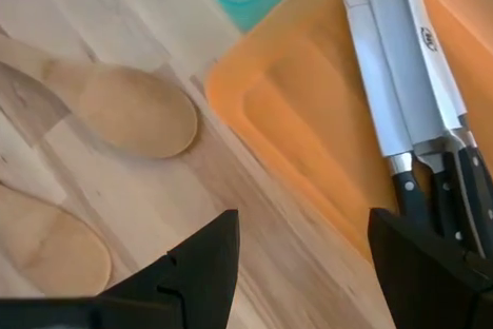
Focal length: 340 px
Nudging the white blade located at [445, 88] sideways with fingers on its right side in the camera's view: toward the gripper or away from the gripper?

Toward the gripper.

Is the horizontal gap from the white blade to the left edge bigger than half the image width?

Yes.

